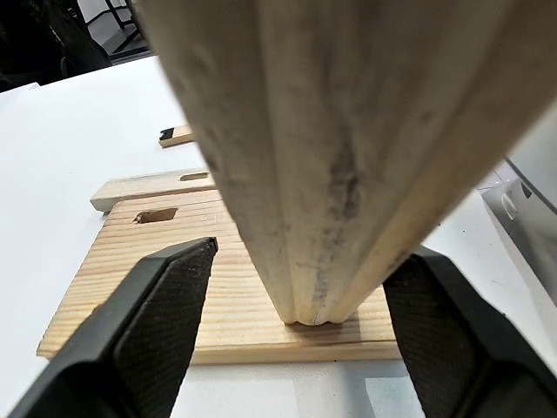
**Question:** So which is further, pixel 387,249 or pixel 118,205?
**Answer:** pixel 118,205

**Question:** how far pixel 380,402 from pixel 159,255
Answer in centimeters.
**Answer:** approximately 13.6 cm

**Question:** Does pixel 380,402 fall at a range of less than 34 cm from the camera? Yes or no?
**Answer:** yes

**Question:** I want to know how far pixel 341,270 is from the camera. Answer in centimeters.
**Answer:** approximately 7.5 cm

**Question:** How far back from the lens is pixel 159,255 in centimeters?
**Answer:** approximately 7.4 cm

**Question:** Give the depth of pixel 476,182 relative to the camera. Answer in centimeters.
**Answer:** approximately 4.9 cm

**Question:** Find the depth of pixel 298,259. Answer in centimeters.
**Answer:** approximately 7.3 cm

